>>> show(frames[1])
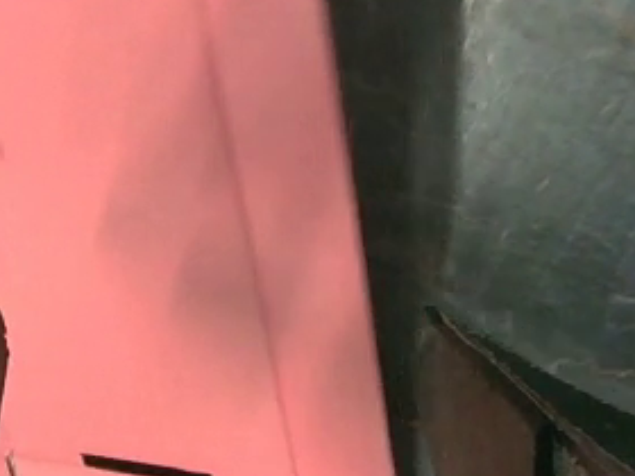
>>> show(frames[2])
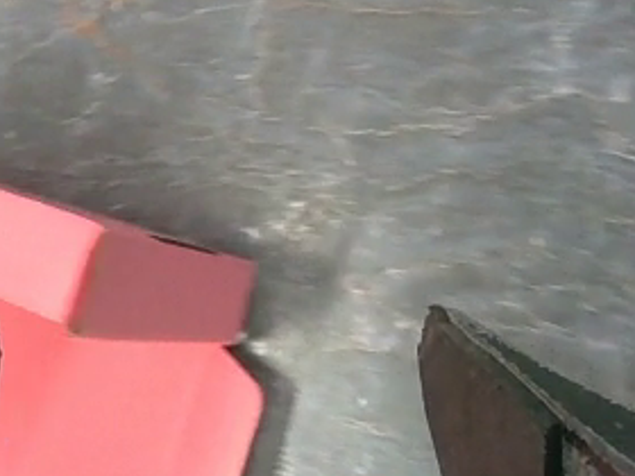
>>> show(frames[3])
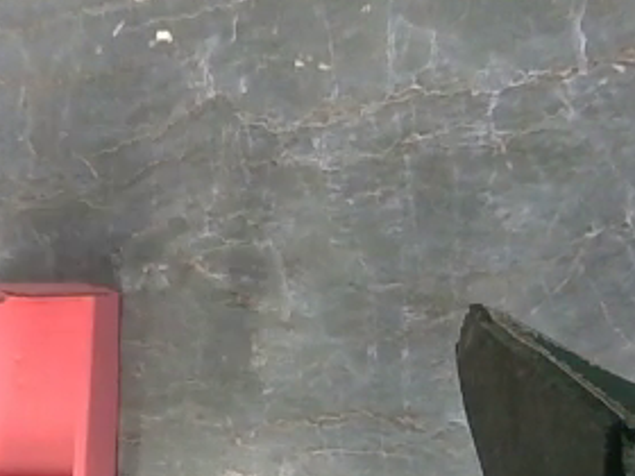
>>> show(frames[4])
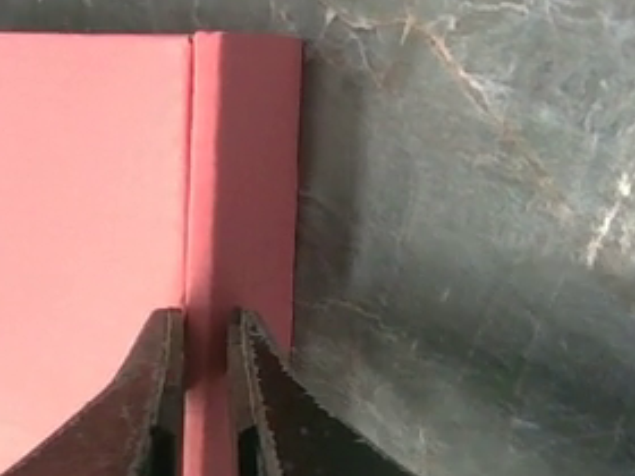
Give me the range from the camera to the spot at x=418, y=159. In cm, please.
14.2
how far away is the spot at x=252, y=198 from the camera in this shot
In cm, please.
14.9
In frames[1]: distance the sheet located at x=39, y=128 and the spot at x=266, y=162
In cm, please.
4.7
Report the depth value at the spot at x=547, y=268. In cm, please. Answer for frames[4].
12.9
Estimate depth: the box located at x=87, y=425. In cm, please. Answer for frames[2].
27.7
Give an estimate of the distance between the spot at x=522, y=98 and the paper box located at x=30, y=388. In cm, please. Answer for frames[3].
23.1
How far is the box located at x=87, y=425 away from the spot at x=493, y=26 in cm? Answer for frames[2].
17.2
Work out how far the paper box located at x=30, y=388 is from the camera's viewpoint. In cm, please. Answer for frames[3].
36.9
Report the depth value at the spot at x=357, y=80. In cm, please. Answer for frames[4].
14.9
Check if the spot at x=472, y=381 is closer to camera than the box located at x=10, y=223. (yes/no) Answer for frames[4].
Yes
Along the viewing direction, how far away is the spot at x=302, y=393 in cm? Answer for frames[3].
33.9
